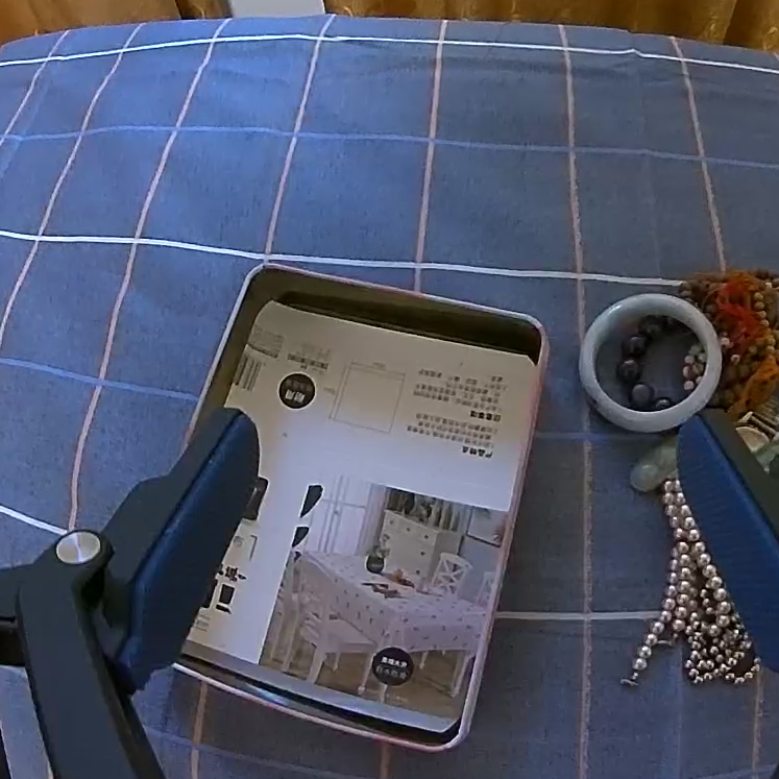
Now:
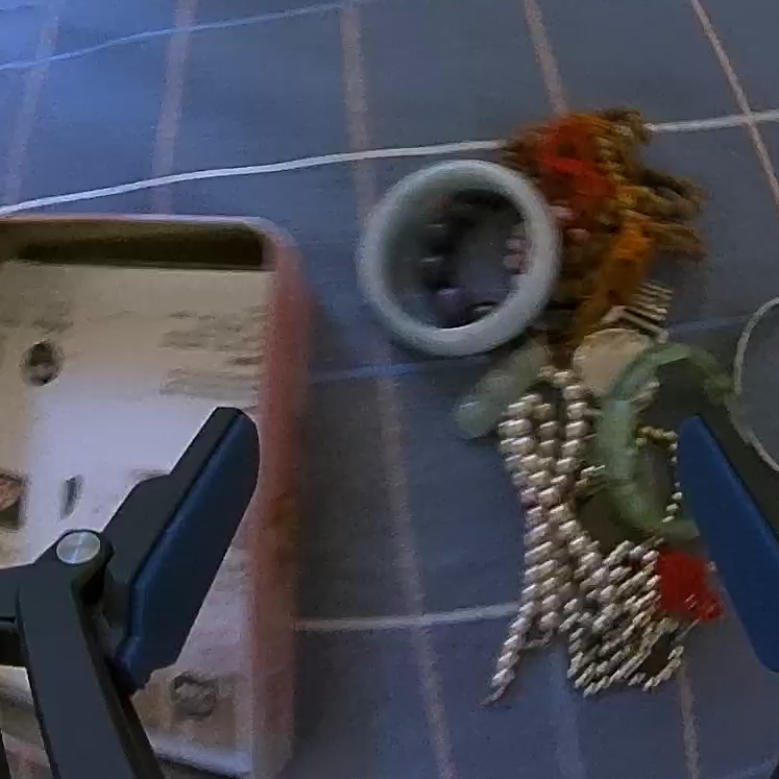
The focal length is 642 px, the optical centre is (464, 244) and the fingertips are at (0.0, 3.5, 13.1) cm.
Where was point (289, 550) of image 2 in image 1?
[504, 559]
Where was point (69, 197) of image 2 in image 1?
[329, 261]
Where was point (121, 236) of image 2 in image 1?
[397, 305]
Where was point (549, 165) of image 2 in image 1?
[720, 307]
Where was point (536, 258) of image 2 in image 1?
[706, 371]
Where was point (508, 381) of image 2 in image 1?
[673, 453]
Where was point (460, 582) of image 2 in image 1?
[619, 592]
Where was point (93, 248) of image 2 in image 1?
[357, 307]
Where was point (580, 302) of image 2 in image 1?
[728, 406]
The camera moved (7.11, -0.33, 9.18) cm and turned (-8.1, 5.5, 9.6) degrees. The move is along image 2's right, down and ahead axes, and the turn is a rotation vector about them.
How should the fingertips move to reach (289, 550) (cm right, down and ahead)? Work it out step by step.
Match in image 1: (504, 559)
Lens distortion: too large to triangulate
Depth by eye ~ 19.3 cm
Right of the camera ~ -5.9 cm
Down from the camera ~ 10.3 cm
From the fingertips = (right, down, depth) - fingertips = (-5.9, 10.3, 19.3) - (0.0, 3.5, 13.1) = (-5.9, 6.8, 6.2) cm
Would closing now pinch that exact spot? no
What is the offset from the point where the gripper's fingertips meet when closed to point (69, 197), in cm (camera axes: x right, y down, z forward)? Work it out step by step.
Match in image 1: (329, 261)
Lens distortion: too large to triangulate
Depth by eye ~ 25.8 cm
Right of the camera ~ -18.5 cm
Down from the camera ~ -2.2 cm
From the fingertips = (right, down, depth) - fingertips = (-18.5, -2.2, 25.8) - (0.0, 3.5, 13.1) = (-18.5, -5.7, 12.7) cm
Would closing now pinch that exact spot? no
